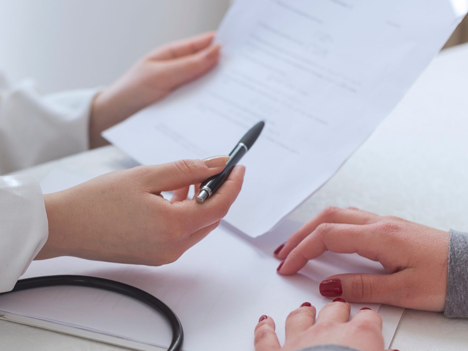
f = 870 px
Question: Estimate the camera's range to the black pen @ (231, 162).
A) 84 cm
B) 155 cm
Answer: A)

